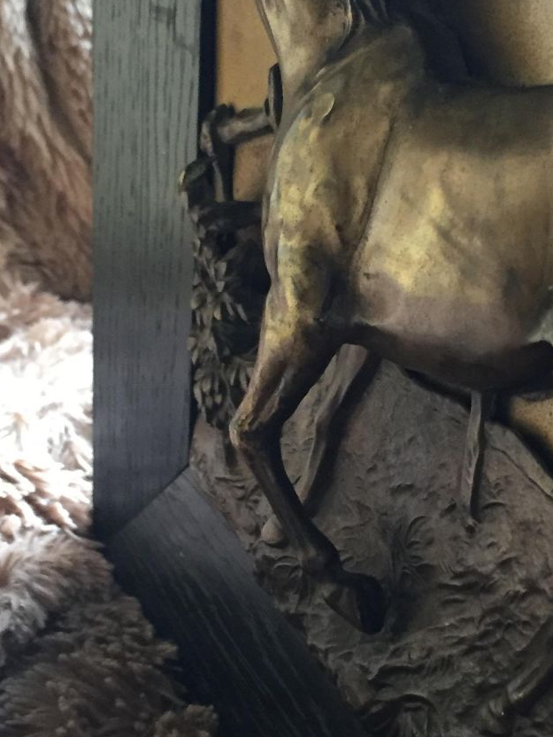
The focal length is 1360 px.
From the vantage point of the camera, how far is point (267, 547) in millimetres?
531

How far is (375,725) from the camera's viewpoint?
1.44 ft

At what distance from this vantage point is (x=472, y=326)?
1.21ft

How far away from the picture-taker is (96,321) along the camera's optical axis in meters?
0.74

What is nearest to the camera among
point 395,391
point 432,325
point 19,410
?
point 432,325

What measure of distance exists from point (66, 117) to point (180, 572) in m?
0.56

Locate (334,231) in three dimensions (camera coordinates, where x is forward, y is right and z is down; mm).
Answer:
(409, 18, -41)

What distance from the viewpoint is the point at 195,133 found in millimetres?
613

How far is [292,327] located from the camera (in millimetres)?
425

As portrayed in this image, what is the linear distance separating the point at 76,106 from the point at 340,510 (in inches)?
27.3

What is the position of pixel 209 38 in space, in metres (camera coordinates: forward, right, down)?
(0.60, -0.03, -0.14)

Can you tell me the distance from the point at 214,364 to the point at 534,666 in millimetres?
245

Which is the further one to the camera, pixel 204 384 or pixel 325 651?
pixel 204 384

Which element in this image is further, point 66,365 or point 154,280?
point 66,365

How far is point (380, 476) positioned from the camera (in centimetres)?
45

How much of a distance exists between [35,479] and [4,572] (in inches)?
4.1

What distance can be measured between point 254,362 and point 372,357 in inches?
3.5

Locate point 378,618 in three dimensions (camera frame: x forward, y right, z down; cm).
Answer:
(45, 3, 8)

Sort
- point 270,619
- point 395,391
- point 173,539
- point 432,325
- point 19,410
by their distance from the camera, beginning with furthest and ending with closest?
point 19,410 > point 173,539 > point 270,619 > point 395,391 > point 432,325

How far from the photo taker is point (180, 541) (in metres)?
0.64

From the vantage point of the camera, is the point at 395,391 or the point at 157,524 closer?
the point at 395,391

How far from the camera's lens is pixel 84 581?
2.29 feet

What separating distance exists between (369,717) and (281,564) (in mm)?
92
